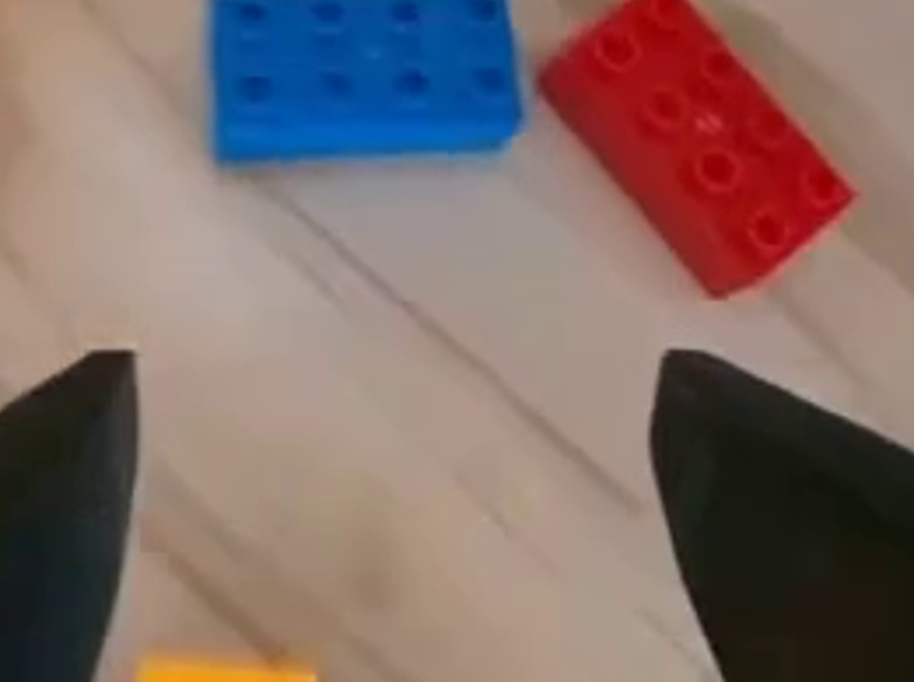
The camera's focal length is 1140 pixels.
**To approach the blue studded plastic brick at (365, 71) from the side facing the red studded plastic brick at (695, 131), do I come in from the right or left, in the camera view?
(A) left
(B) right**
(B) right

**If the column index for the red studded plastic brick at (695, 131) were accidentally copied from the blue studded plastic brick at (365, 71), would it be too small or too large, with columns numbered left to right?
(A) too small
(B) too large**
(A) too small

